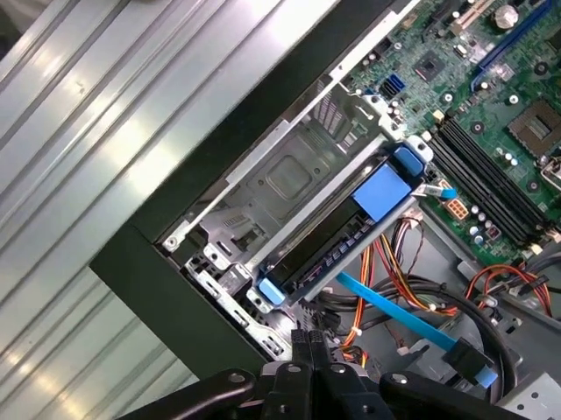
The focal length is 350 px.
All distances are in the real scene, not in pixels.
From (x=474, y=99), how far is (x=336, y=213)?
0.216 m

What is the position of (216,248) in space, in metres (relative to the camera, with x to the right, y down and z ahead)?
(-0.037, 0.020, 0.201)

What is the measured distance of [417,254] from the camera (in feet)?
1.128

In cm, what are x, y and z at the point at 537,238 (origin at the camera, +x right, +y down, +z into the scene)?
(23.0, 2.1, 30.6)

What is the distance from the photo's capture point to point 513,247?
0.325 m

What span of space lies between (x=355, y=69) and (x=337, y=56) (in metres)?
0.165

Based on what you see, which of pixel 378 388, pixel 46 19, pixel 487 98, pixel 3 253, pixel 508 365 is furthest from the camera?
pixel 3 253

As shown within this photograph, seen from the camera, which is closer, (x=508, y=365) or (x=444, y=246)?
(x=508, y=365)

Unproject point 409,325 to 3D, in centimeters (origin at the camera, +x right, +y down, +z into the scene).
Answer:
(8.3, 7.1, 22.2)

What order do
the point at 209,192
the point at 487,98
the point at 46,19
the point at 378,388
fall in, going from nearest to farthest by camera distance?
1. the point at 378,388
2. the point at 209,192
3. the point at 487,98
4. the point at 46,19

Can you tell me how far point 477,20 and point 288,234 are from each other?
281 millimetres

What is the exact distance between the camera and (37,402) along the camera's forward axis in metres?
0.394

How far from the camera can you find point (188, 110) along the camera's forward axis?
0.356 meters

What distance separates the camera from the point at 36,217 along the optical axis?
0.378 m

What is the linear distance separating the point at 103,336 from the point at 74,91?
0.268 m

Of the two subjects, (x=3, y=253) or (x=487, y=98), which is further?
(x=3, y=253)

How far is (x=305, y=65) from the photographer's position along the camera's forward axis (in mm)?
174

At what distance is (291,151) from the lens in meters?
0.348

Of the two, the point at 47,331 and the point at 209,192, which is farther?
the point at 47,331

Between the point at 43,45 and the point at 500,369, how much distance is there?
0.506m

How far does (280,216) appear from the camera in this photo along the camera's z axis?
1.158ft

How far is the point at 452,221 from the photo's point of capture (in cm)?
32.8

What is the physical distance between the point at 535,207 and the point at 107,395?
0.484m
